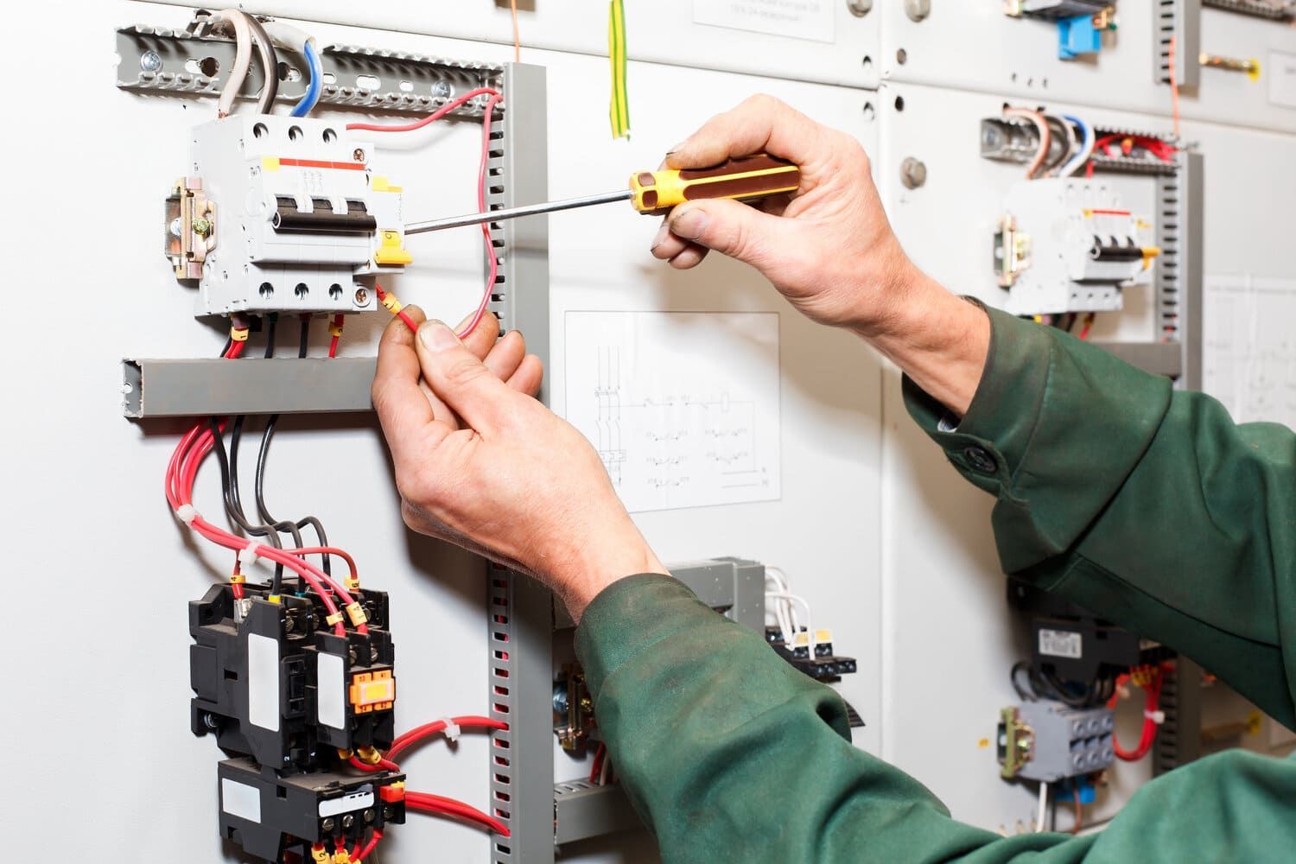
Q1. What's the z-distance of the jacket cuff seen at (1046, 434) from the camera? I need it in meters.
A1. 0.884

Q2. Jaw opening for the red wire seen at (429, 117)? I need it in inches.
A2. 0.1

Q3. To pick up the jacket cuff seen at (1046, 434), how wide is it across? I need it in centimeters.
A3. 11.6

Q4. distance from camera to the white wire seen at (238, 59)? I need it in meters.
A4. 0.783

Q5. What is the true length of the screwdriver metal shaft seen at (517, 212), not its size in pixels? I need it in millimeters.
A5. 99

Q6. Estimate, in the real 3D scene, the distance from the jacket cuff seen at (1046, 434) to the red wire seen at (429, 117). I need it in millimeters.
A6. 321

